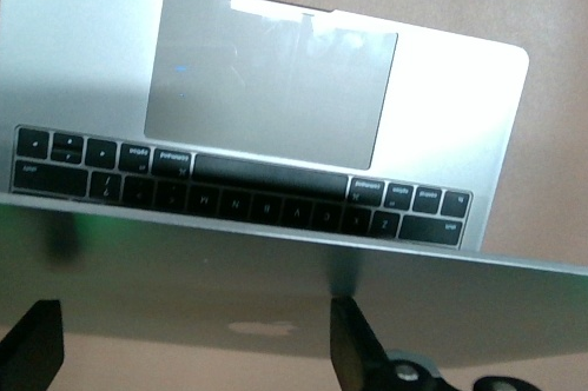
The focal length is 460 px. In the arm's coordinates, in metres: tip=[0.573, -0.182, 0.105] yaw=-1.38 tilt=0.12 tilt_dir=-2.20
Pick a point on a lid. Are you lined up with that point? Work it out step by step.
Lid: pixel (200, 285)
Where the gripper would land: (198, 299)
Error right in the picture ≈ 0.001 m
Error up in the picture ≈ 0.015 m
Picture right, in the arm's axes = (cos(yaw), sin(yaw)) = (cos(-1.38), sin(-1.38)) = (0.190, -0.982)
Picture up, in the arm's axes = (-sin(yaw), cos(yaw)) = (0.982, 0.190)
Move = error right × picture right + error up × picture up = 0.001 × (0.190, -0.982) + 0.015 × (0.982, 0.190) = (0.015, 0.002) m
New position = tip + move = (0.573, -0.182) + (0.015, 0.002) = (0.588, -0.180) m
Length of the move = √(0.015² + 0.002²) = 0.015 m
Lined up (within 0.02 m)? 0.015 < 0.02, so yes
